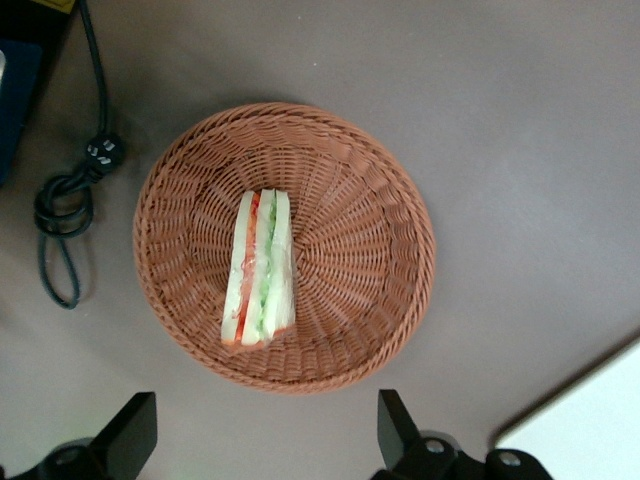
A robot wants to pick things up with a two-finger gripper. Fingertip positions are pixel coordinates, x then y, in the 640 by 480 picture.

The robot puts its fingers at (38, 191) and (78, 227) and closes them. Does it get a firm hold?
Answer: No

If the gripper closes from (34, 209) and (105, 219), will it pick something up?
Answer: Yes

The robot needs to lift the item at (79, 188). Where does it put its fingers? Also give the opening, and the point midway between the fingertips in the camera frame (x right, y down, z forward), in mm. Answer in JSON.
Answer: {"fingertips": [[65, 161], [105, 199]], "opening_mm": 57, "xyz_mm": [-262, -71, 425]}

